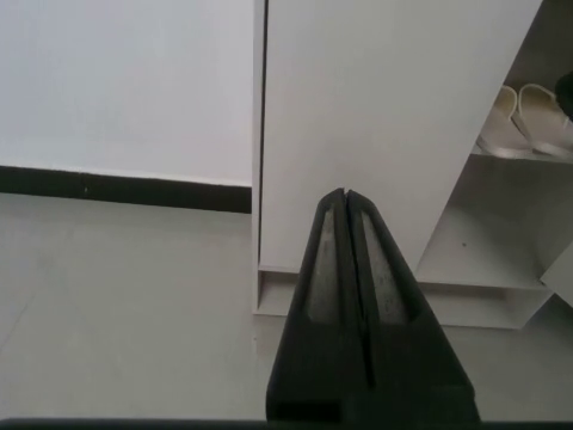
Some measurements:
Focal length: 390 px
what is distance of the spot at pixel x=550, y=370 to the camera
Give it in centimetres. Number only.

75.8

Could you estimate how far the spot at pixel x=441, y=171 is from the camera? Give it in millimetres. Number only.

525

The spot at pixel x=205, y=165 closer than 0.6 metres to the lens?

No

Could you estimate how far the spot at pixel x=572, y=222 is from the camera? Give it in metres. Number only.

0.669

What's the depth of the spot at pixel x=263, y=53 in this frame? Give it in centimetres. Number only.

41.9

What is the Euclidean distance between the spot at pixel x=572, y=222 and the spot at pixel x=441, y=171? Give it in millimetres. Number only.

345

